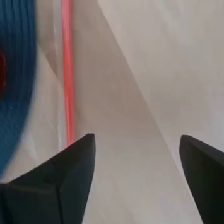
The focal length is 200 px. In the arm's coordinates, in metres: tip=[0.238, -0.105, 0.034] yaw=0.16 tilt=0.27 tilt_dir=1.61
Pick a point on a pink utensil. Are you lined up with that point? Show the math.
Pink utensil: at (67, 75)
Where the gripper would land: (132, 134)
Error right in the image ≈ -0.045 m
Error up in the image ≈ 0.041 m
Image right, in the arm's axes = (cos(yaw), sin(yaw)) = (cos(0.16), sin(0.16)) = (0.987, 0.159)
Image up, in the arm's axes = (-sin(yaw), cos(yaw)) = (-0.159, 0.987)
Move = error right × image right + error up × image up = -0.045 × (0.987, 0.159) + 0.041 × (-0.159, 0.987) = (-0.051, 0.033) m
Goal = tip + move = (0.238, -0.105) + (-0.051, 0.033) = (0.187, -0.072) m
Distance to move = √((-0.051)² + 0.033²) = 0.061 m
Lined up (within 0.02 m)? 0.061 ≥ 0.02, so no
